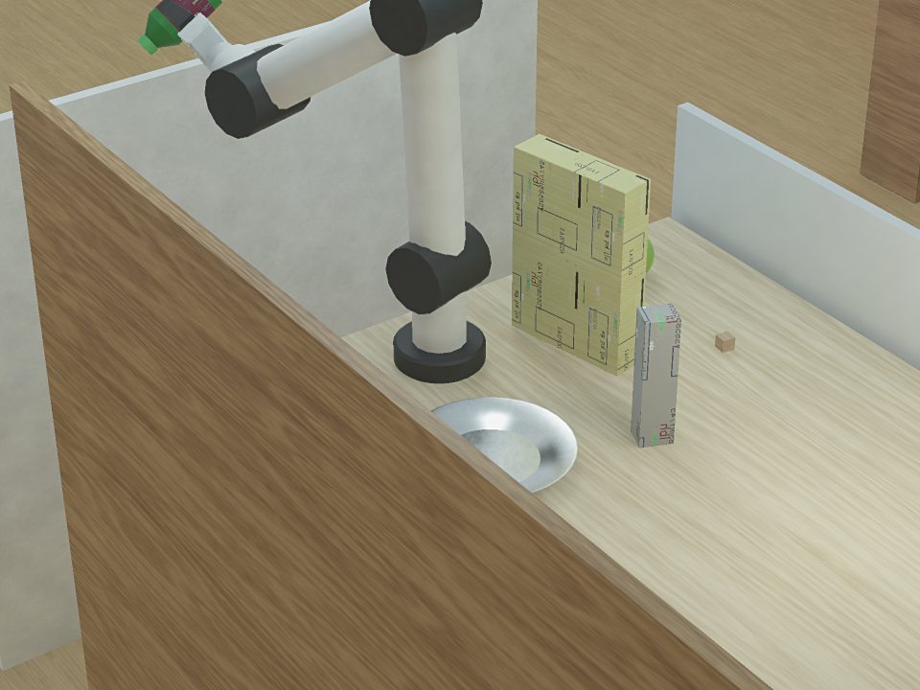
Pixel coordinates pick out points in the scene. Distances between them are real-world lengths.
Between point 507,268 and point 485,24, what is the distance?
1.549ft

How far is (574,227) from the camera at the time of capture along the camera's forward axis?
2.812m

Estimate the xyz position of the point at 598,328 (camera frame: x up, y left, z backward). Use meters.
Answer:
(0.023, -0.189, -2.860)

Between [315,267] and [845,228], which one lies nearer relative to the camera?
[845,228]

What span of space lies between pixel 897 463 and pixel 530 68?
3.467 ft

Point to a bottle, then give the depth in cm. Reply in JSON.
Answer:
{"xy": [167, 28], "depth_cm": 294.9}

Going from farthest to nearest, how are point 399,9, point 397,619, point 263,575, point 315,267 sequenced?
point 315,267, point 399,9, point 263,575, point 397,619

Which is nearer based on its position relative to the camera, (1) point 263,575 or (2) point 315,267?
(1) point 263,575

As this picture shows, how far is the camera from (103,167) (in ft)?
7.598

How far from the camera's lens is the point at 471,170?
11.368 ft

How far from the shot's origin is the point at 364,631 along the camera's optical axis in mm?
2131

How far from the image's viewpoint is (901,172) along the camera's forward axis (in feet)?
15.238

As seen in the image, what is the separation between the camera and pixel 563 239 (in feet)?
9.304

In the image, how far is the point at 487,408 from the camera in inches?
109.49

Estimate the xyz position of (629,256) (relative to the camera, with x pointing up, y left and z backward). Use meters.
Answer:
(0.118, -0.225, -2.783)

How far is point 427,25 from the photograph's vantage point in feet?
8.449

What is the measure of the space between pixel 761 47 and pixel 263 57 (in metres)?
2.794

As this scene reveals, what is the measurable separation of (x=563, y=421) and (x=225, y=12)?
10.027 ft
